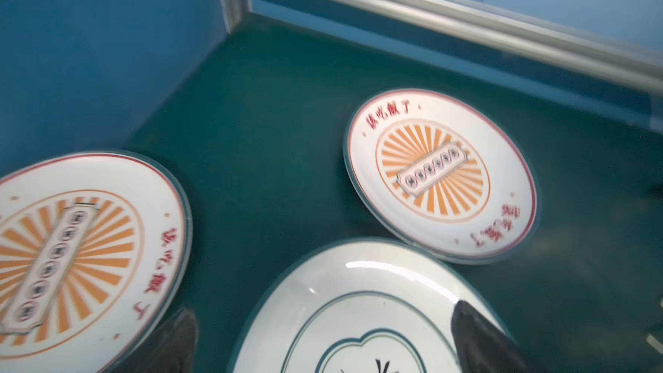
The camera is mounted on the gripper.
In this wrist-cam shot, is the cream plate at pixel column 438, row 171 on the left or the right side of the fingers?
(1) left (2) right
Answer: (2)
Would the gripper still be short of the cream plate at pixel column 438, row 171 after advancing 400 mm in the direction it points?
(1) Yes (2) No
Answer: (2)
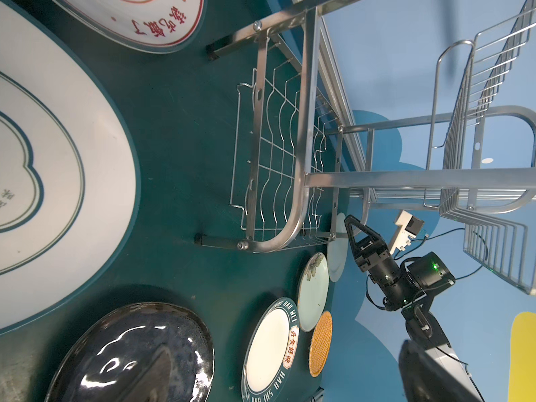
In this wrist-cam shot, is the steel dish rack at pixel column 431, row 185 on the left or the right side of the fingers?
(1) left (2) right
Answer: (2)
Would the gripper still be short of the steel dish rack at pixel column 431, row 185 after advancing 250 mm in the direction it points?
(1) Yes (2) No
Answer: (2)
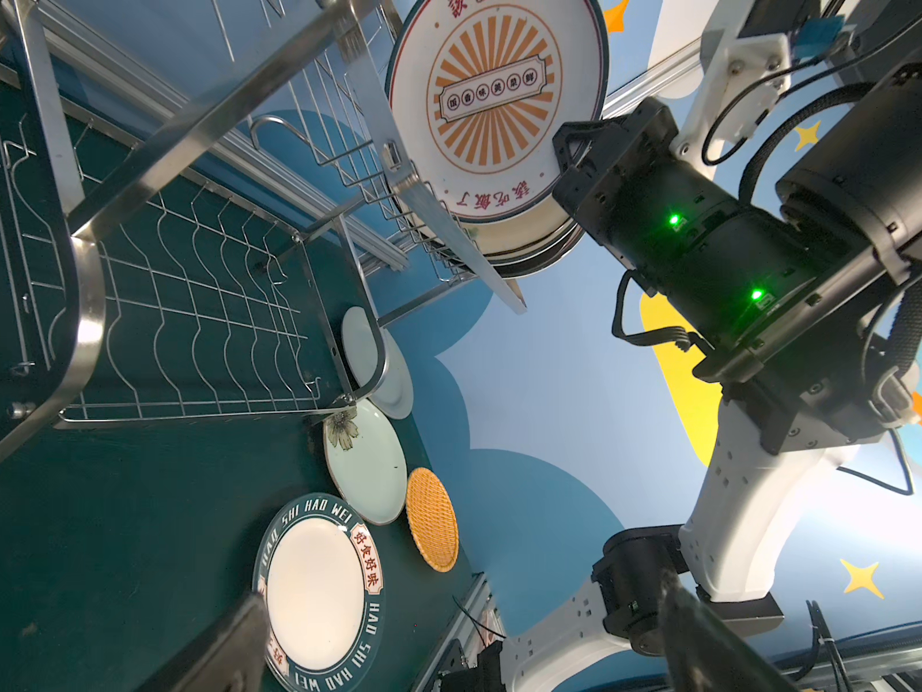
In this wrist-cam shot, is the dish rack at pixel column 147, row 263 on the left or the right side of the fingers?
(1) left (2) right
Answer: (1)
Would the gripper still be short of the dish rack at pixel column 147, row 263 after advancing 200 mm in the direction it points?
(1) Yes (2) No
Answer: (1)
